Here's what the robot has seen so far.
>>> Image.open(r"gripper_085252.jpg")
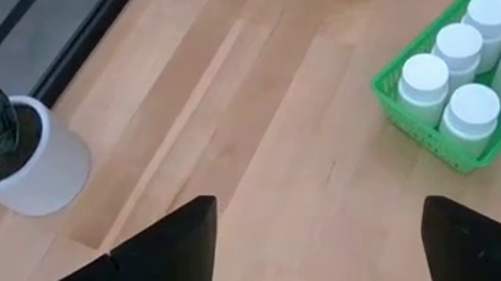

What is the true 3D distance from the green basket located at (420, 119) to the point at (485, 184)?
82 mm
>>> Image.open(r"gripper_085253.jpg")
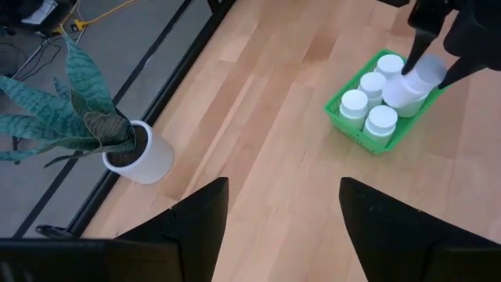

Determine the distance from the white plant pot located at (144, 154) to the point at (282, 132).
235 mm
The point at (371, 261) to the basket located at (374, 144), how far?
312 mm
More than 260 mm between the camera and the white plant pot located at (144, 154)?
Yes
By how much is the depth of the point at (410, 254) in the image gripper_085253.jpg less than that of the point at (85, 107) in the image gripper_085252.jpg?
452 mm
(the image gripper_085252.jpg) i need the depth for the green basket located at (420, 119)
384 mm
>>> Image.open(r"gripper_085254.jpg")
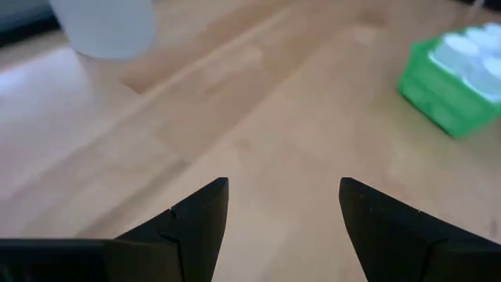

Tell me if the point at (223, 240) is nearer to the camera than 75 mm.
No
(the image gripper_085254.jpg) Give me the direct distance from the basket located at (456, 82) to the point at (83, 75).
382 mm
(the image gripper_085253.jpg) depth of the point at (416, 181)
368 mm
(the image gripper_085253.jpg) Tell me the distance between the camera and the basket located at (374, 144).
359 mm
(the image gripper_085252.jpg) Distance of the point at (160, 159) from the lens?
467 mm
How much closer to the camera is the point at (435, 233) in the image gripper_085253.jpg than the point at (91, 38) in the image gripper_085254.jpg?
190 mm
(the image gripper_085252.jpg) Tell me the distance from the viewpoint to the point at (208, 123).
476 mm
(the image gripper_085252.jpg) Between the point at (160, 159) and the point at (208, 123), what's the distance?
60 mm
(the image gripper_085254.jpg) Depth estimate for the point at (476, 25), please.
478 mm
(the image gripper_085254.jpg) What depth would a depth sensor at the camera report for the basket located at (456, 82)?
256 mm
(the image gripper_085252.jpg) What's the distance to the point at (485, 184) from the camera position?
395 mm
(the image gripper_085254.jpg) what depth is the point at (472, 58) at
253 mm
